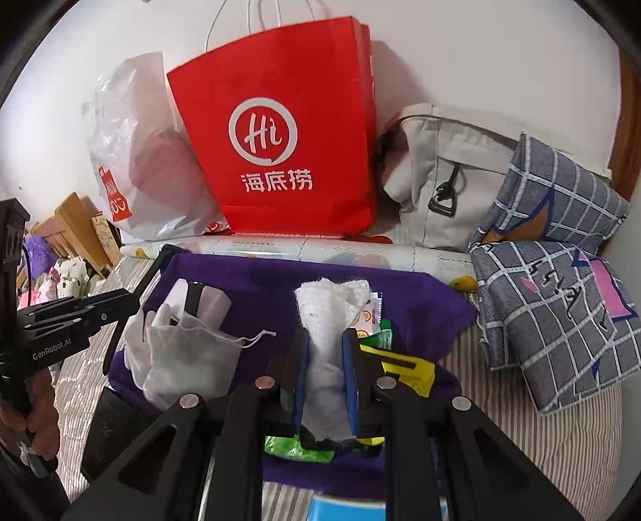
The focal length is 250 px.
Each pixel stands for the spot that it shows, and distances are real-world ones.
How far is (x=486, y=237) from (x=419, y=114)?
0.502ft

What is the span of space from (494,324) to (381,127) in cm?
28.8

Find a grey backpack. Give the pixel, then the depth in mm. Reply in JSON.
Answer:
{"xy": [445, 172], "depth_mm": 234}

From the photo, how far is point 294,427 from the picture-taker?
0.207 feet

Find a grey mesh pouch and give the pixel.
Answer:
(188,361)

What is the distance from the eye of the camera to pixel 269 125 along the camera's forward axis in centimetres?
22.6

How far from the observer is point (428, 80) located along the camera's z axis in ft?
0.78

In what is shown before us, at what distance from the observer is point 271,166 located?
0.27 meters

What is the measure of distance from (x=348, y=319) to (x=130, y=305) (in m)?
0.18

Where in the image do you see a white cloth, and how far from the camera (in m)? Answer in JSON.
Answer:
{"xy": [331, 305], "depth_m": 0.129}

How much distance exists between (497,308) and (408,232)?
0.537ft

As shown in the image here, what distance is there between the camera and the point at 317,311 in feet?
0.41

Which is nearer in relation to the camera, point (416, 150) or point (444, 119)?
point (444, 119)

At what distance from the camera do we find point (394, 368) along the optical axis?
16.4 cm

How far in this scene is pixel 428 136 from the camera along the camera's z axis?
0.706ft

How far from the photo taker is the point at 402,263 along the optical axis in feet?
0.81

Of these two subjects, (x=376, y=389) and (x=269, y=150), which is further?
(x=269, y=150)

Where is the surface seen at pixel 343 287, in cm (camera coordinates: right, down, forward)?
(1.0, 0.9, 14.4)

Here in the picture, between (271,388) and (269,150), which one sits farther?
(269,150)

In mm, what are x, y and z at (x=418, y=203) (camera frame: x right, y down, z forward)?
(111, -83, 272)
